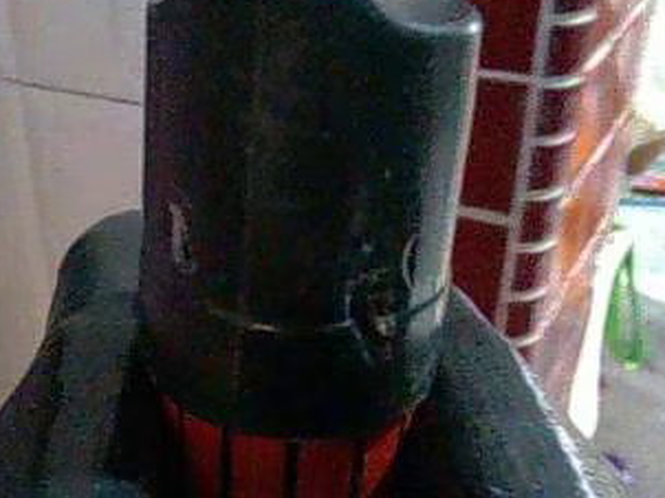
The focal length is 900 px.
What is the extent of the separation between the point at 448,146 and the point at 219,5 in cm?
1.7

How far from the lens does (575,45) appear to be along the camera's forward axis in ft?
0.94

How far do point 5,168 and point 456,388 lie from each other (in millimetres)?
418

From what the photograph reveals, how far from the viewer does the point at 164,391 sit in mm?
66

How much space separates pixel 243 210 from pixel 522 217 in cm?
26.4

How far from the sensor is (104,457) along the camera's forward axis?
2.34 inches

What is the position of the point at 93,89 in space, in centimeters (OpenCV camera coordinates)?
(-10.6, -7.1, 39.0)

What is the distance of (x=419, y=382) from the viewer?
0.07 m

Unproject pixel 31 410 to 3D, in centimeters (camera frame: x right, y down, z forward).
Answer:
(-2.2, 1.2, 6.3)

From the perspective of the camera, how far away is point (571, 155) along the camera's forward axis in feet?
1.02

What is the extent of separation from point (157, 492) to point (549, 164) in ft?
0.85

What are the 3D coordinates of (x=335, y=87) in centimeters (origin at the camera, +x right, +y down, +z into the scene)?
(0.0, -1.0, 5.5)

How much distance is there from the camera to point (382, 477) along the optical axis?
0.07 metres

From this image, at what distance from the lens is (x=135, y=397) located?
0.07 meters

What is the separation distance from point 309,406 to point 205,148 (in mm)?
19

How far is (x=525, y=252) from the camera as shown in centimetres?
31.9

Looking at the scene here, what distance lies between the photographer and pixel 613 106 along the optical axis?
1.215 ft
